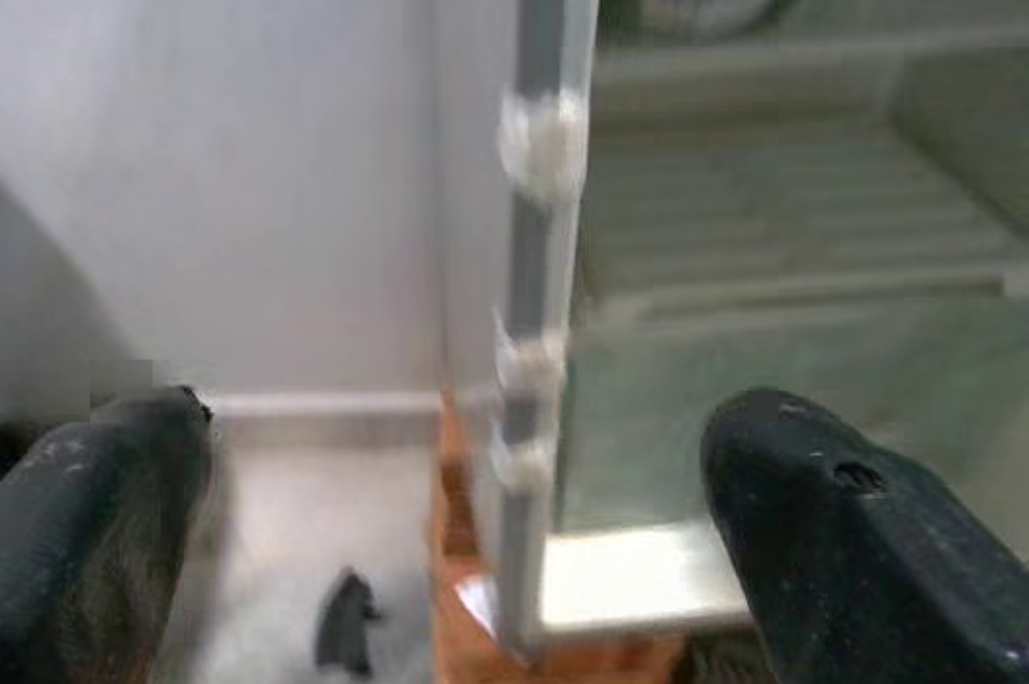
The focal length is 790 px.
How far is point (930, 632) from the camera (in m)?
0.061
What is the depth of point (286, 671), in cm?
86.4
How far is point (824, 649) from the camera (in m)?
0.076
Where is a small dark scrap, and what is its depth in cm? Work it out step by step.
Pixel: (347, 622)
Edge pixels: (341, 668), (357, 572)
Apparent size = √((357 − 341)² + (668 − 572)²) = 97 px
Actual size ≈ 11.3 cm
Depth = focal length × actual size / apparent size = 790 × 11.3 / 97 = 92.0 cm
